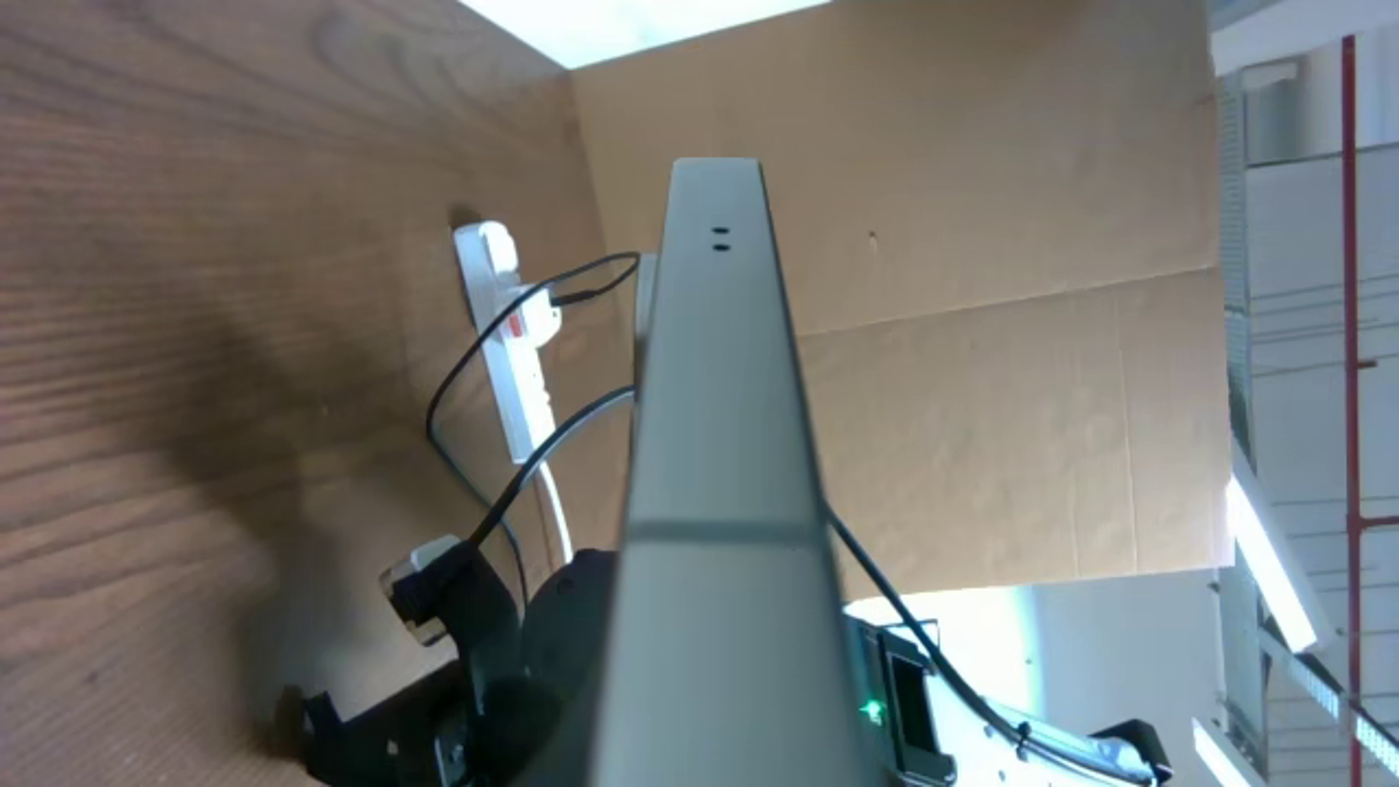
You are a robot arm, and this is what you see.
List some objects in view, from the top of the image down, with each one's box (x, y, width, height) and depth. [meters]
cardboard sheet: [575, 0, 653, 592], 0.889 m
white power strip: [455, 221, 118, 341], 0.575 m
fluorescent light: [1226, 442, 107, 209], 2.420 m

